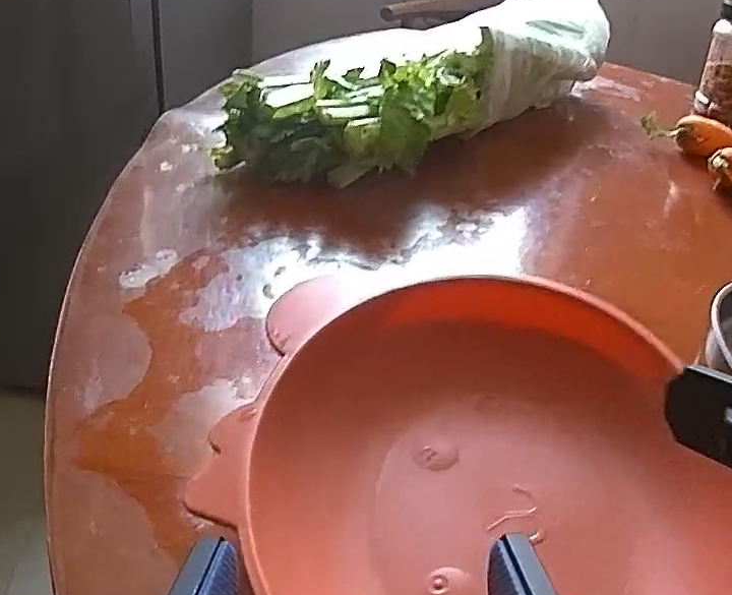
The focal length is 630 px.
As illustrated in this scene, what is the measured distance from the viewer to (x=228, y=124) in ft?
1.08

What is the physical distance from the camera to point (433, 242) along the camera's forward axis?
0.30 m

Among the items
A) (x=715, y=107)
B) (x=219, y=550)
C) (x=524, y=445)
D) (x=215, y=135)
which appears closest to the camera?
(x=219, y=550)

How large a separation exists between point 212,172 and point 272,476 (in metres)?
0.24

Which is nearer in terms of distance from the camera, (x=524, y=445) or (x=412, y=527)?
(x=412, y=527)

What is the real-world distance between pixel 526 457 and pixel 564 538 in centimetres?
2.8

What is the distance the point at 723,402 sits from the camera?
118 mm

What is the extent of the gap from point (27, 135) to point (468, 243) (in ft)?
2.68

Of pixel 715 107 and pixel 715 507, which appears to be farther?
pixel 715 107

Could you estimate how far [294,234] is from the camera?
0.30m

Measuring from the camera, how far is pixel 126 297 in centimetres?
24.9

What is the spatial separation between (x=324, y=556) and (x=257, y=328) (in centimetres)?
11.4

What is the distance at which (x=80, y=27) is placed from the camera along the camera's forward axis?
0.74 meters

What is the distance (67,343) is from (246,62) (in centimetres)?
125.0

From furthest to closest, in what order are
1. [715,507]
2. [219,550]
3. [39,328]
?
[39,328] → [715,507] → [219,550]

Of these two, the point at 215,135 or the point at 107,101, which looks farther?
the point at 107,101

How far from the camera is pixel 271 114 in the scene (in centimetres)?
32.9

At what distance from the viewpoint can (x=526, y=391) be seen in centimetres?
18.9

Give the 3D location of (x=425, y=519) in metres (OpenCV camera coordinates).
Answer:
(0.016, 0.058, 0.157)

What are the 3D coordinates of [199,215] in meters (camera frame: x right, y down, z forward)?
(-0.084, -0.043, 0.308)

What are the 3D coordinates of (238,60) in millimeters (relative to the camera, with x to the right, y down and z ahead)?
(-271, -518, 1263)

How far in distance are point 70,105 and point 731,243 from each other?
843 millimetres

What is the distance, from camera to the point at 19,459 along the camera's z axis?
105.0cm
